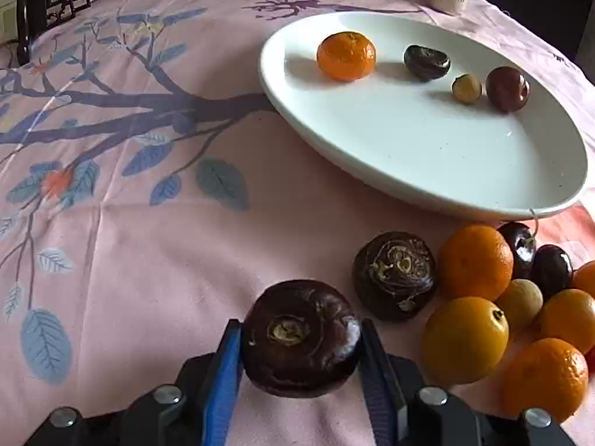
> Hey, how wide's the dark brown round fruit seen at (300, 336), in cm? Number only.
4
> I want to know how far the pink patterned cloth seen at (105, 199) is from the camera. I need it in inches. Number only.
7
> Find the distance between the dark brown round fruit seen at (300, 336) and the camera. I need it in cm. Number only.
11
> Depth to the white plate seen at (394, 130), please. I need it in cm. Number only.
23
